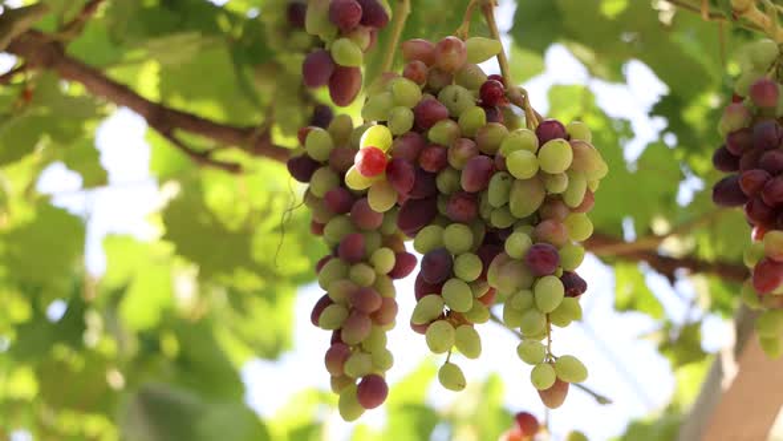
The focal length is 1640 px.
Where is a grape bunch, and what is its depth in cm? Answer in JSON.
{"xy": [450, 219], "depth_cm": 103.8}
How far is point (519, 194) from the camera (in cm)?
98.5
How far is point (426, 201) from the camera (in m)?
1.05
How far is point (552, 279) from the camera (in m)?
0.96
